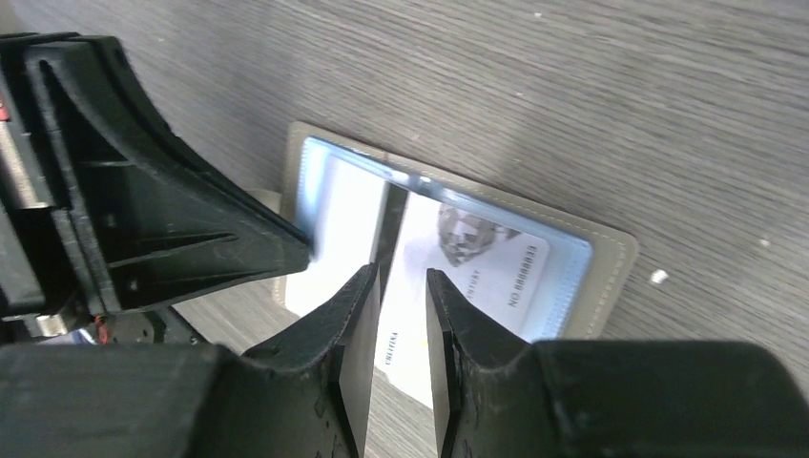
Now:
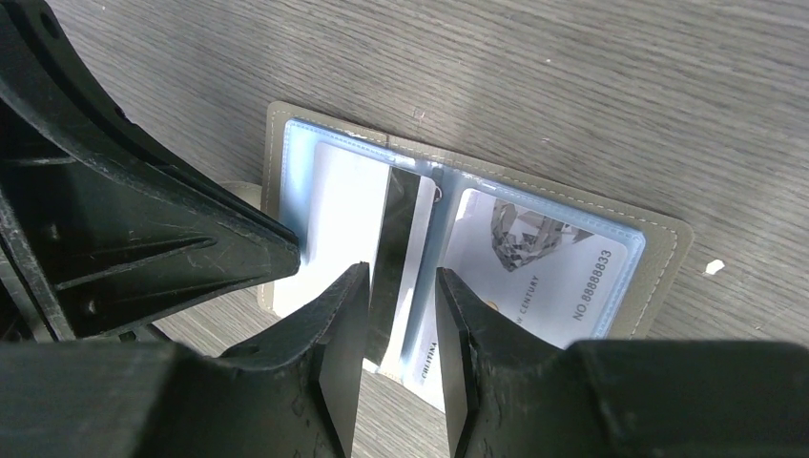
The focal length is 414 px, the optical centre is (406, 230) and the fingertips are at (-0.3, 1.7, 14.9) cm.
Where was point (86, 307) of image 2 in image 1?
[130, 285]
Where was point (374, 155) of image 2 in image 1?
[375, 169]
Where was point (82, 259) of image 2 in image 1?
[130, 244]
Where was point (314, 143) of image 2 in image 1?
[326, 157]
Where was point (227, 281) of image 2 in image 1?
[246, 272]
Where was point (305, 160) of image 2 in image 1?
[318, 172]
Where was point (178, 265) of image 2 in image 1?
[206, 255]
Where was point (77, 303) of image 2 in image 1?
[124, 281]
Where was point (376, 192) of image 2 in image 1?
[373, 201]
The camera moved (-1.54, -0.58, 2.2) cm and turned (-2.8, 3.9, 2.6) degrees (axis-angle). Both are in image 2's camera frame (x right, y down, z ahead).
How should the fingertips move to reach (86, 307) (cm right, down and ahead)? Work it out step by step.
Match in image 1: (130, 285)
Lens distortion: small
Corrected for the turn = (130, 285) rotated by (2.8, -3.9, -2.6) degrees = (92, 280)
Disparity in y = 280 − 307 = -27 px
Pixels from centre = 280 − 230 = 50 px
Depth = (focal length × move down − pixels from centre × move ahead) ÷ disparity = (414 × (-0.58) − 50 × 2.2) ÷ (-27) = (-240.12 − 110) ÷ (-27) = -350.12 ÷ (-27) = 13.0 cm
Right of the camera ≈ -10.2 cm
Down from the camera ≈ 2.5 cm
From the fingertips = (right, down, depth) − fingertips = (-10.2, 2.5, 13.0) − (-0.3, 1.7, 14.9) = (-9.9, 0.8, -1.9) cm
Is that point where the fingertips would close? no
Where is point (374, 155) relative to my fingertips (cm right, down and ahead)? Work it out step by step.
Match in image 1: (375, 169)
Lens distortion: small
Corrected for the turn = (375, 169) rotated by (2.8, -3.9, -2.6) degrees = (343, 150)
Disparity in x = 343 − 374 = -31 px
Pixels from centre = 343 − 406 = -63 px
Depth = (focal length × move right − pixels from centre × move ahead) ÷ disparity = (414 × (-1.54) − (-63) × 2.2) ÷ (-31) = (-637.56 − (-138.6)) ÷ (-31) = -498.96 ÷ (-31) = 16.1 cm
Right of the camera = (x − centre x) × depth ÷ focal length = (374 − 406) × 16.1 ÷ 414 = -1.2 cm
Down from the camera = (y − centre y) × depth ÷ focal length = (155 − 230) × 16.1 ÷ 414 = -2.9 cm
From the fingertips = (right, down, depth) − fingertips = (-1.2, -2.9, 16.1) − (-0.3, 1.7, 14.9) = (-0.9, -4.6, 1.2) cm
Is that point where the fingertips would close? no
